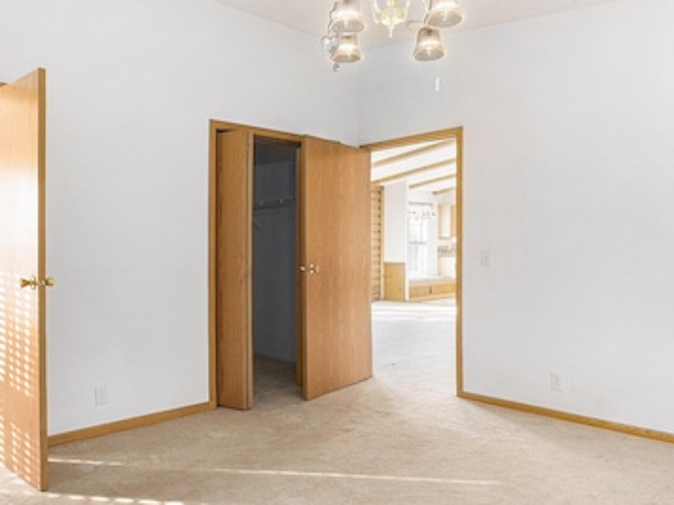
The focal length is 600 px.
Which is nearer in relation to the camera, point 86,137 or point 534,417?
point 86,137

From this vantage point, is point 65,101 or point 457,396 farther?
point 457,396

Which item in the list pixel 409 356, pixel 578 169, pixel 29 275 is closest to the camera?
pixel 29 275

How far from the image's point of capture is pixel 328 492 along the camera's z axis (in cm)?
285

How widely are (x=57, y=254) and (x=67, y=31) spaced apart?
4.32ft

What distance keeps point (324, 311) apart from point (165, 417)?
4.95 ft

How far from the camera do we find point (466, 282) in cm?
470

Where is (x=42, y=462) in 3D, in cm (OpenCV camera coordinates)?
(-143, 102, 279)

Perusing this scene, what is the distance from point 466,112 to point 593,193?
116cm

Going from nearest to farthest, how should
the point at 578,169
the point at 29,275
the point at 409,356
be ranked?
1. the point at 29,275
2. the point at 578,169
3. the point at 409,356

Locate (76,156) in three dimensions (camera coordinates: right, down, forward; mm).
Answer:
(-1565, -575, 3561)

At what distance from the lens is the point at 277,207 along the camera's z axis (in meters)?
6.47

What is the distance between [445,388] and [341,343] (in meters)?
0.94

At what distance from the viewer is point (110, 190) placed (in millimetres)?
3716

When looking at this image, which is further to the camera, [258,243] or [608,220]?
[258,243]

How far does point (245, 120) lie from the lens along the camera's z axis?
452cm

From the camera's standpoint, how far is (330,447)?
11.5 ft

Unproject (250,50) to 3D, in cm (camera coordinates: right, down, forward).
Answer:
(-66, -151, 456)

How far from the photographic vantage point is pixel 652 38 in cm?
390

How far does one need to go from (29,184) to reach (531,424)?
11.2ft

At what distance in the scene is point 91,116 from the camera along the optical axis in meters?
3.64

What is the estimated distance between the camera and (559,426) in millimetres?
4048

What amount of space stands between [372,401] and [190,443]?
1.57 metres
